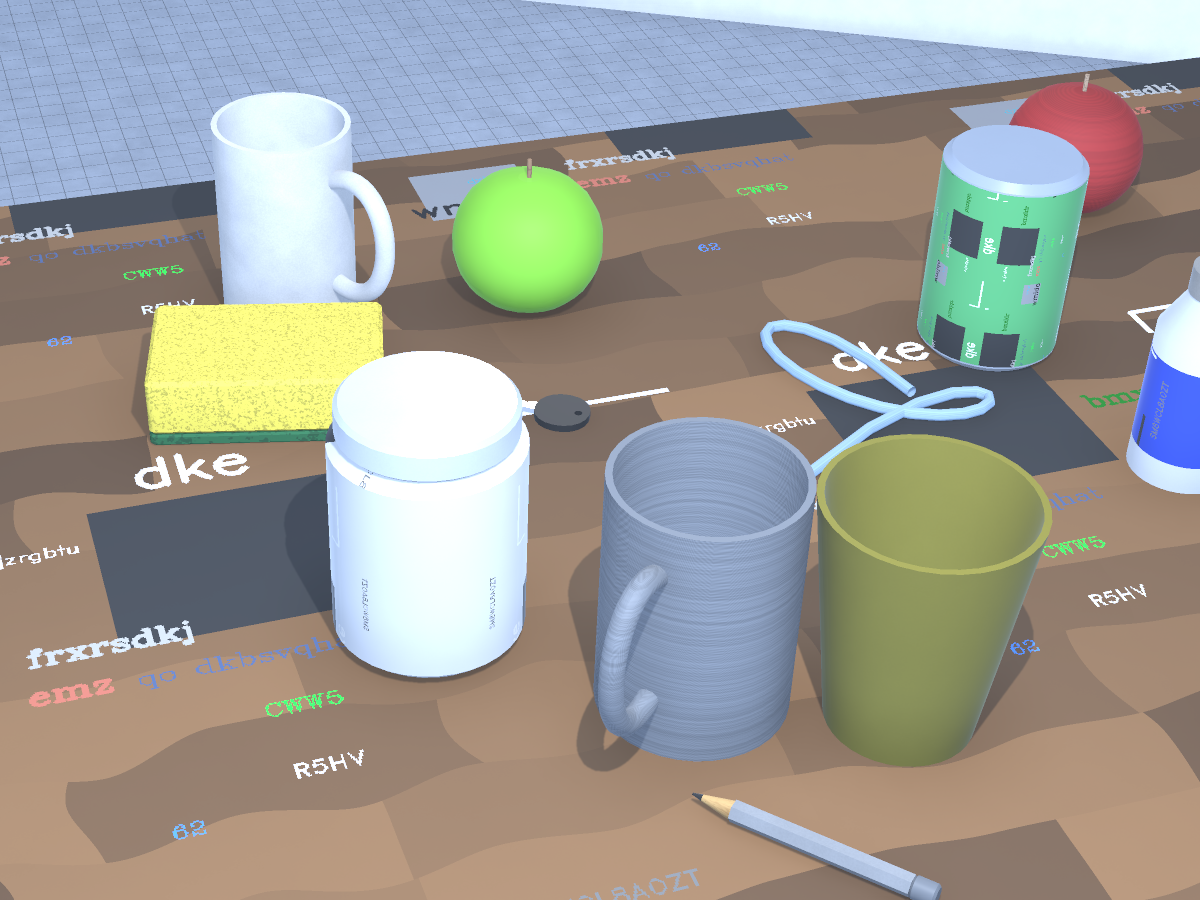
1. Camera distance of the can at (1001, 246)? (in m)
1.026
2. Let me check the distance from the mug at (293, 203) to the cup at (912, 619). (in m)
0.416
3. Between the cup at (912, 619) and the mug at (293, 203), which is nearer the lens?
cup
4. The spot at pixel (767, 134) — depth? (in m)
1.289
5. Where along the depth axis is the spot at pixel (741, 812), counting from the camera? (in m)
0.791
6. Find the distance between the spot at pixel (623, 280) and the camera. (in m)
1.134
7. So how far away from us is the spot at pixel (759, 473) in this picture? (in m)
0.831
8. How far does the spot at pixel (1063, 565) lie from the point of view of this shot? (in m)
0.940
